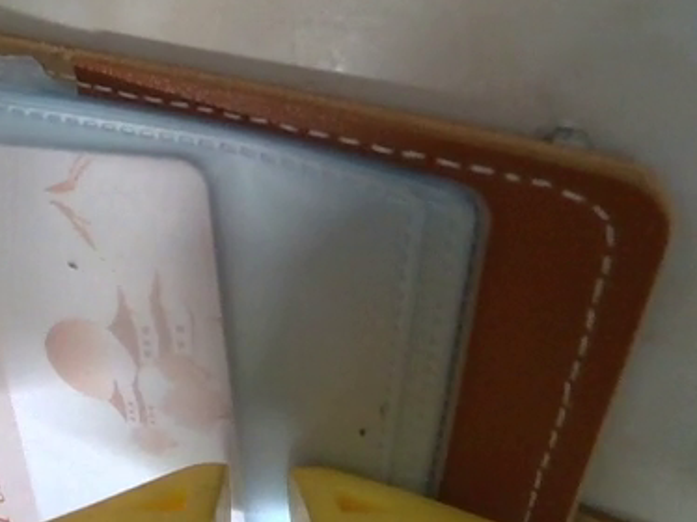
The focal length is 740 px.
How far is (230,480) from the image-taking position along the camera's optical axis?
0.10 meters

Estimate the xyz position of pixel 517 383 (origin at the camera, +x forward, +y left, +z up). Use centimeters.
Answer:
(7.4, -1.6, -1.2)

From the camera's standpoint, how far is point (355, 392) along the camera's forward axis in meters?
0.08

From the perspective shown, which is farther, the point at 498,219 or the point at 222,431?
the point at 222,431

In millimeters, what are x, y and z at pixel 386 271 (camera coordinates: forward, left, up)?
(73, -4, -1)

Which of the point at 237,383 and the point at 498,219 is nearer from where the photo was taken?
the point at 498,219

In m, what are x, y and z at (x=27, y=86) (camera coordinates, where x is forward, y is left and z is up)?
(0.076, 0.035, 0.019)

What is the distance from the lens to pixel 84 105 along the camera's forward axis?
0.07 meters

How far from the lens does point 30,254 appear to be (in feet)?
0.28

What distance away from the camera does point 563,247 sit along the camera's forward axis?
0.07m

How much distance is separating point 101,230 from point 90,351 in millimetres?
19

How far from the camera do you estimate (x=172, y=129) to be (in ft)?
0.23

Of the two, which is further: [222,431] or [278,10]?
[222,431]

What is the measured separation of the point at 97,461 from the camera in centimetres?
10.4

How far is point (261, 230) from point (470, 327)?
0.02 m

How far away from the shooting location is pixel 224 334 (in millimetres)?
83

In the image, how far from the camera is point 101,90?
0.245 feet

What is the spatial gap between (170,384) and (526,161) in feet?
0.17

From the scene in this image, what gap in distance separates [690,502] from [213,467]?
51 mm
